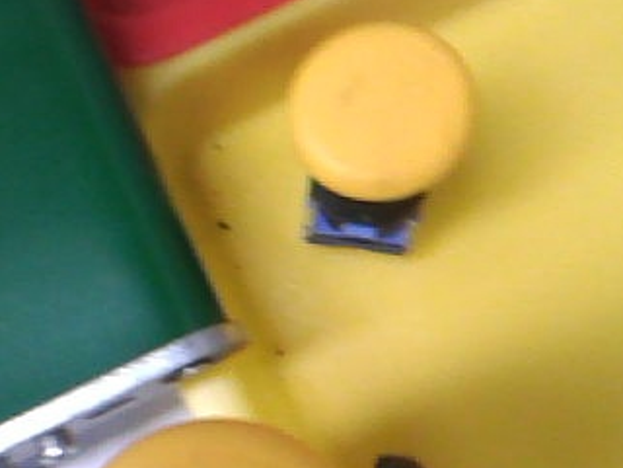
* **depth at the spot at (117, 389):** 19.2 centimetres
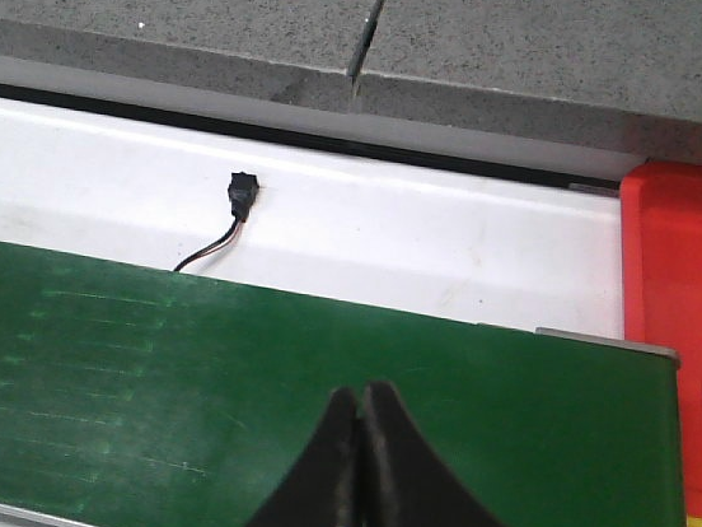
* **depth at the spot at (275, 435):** 33.0 centimetres
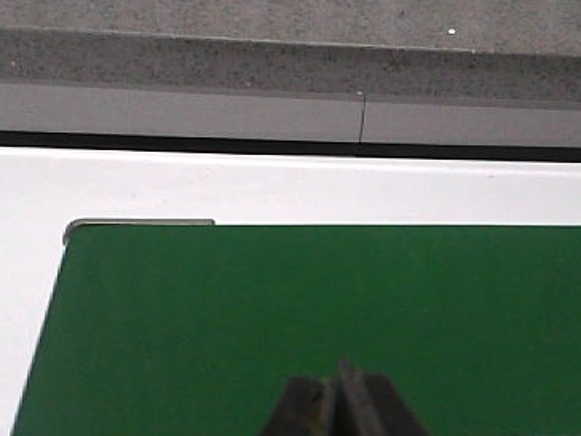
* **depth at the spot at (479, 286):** 40.1 centimetres
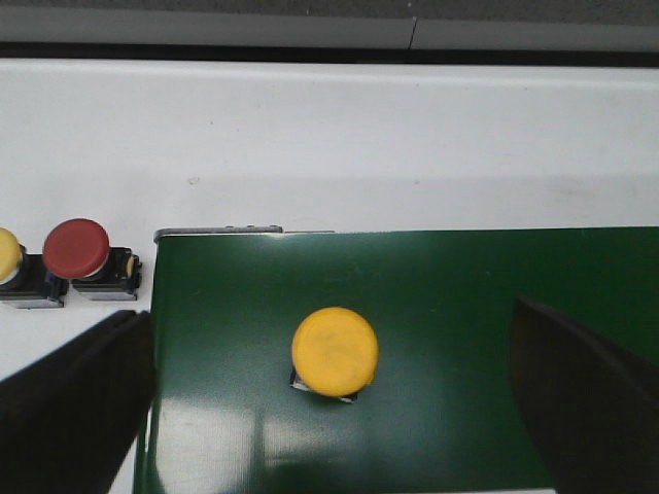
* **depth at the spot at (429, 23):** 41.3 centimetres
